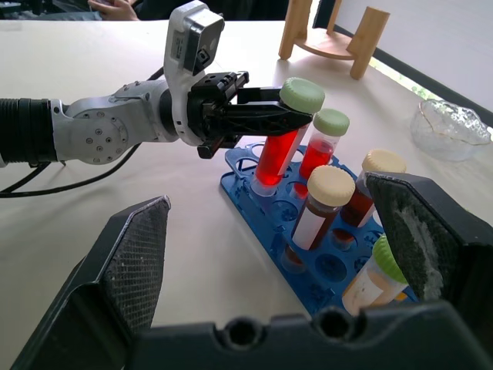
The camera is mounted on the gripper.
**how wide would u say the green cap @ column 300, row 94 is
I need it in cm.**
3.3 cm.

